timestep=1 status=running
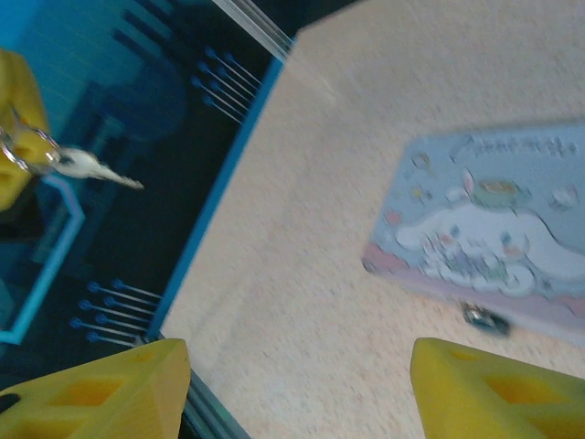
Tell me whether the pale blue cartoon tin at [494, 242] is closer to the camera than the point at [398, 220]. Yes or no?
Yes
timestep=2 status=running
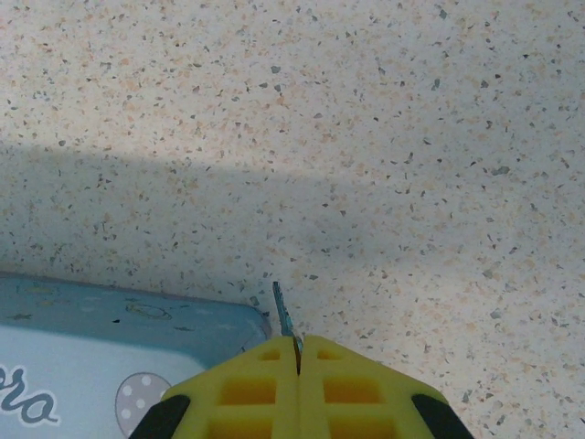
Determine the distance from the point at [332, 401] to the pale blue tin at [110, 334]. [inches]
~2.3in
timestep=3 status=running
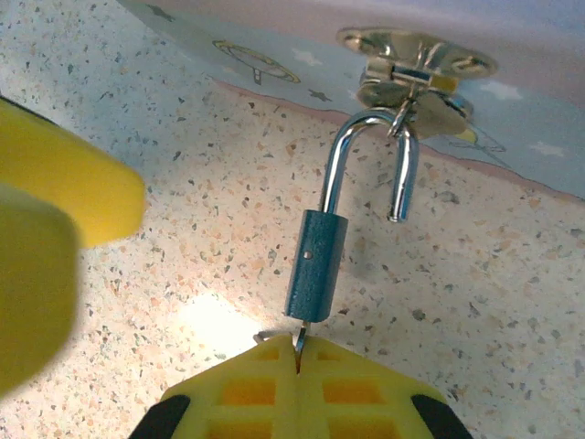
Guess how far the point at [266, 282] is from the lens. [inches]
~4.9in
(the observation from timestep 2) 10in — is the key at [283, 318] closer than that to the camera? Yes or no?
Yes
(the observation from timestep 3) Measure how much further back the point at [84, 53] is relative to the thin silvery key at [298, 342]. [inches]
~2.8in
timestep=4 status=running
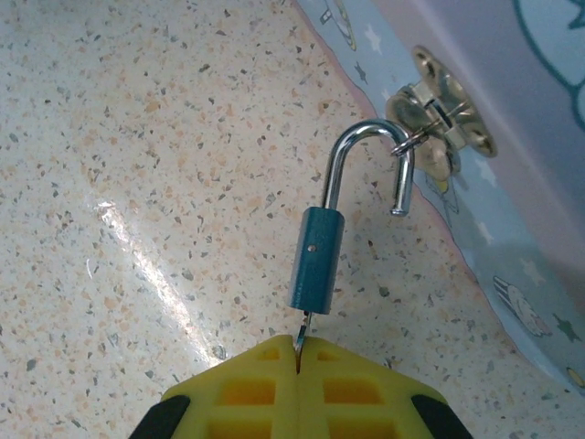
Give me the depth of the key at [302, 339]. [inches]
~3.4in
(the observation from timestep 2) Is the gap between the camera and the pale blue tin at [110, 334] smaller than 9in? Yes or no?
Yes
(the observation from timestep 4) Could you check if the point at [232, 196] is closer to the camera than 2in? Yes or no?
No
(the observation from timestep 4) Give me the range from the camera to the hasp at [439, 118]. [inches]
~2.7in
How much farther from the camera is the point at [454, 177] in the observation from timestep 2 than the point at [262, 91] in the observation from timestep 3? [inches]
1.5in
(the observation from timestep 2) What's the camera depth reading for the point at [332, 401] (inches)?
~2.9in
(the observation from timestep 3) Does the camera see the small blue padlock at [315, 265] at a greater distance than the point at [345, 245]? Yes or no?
No
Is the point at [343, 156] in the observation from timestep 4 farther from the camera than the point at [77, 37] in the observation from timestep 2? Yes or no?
No
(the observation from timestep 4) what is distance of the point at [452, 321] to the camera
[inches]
~4.7in
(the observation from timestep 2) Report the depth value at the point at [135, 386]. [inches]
~3.4in
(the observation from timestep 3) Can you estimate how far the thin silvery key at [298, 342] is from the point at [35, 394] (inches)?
~5.6in
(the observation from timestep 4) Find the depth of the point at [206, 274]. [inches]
~5.1in
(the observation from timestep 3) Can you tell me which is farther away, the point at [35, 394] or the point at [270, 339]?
The point at [35, 394]
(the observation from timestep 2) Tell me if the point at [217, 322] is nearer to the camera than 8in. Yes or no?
Yes
